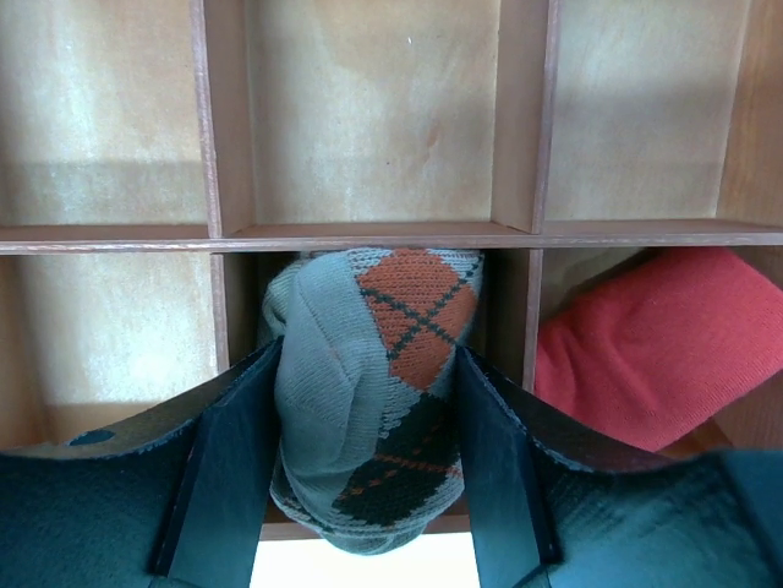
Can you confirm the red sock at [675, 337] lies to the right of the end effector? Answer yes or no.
Yes
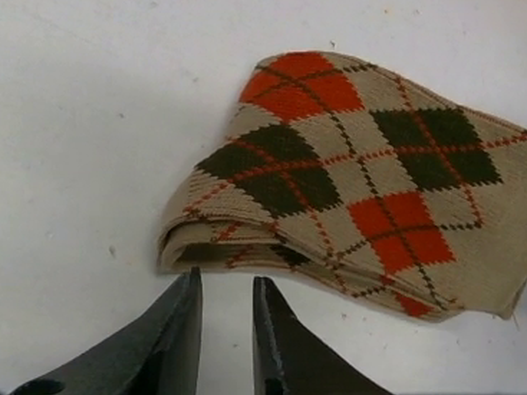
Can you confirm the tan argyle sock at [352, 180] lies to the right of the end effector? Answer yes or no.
Yes
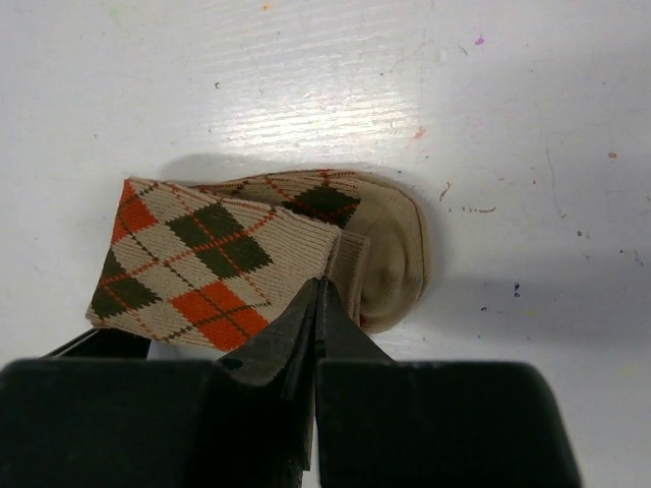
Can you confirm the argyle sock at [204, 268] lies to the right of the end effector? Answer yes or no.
No
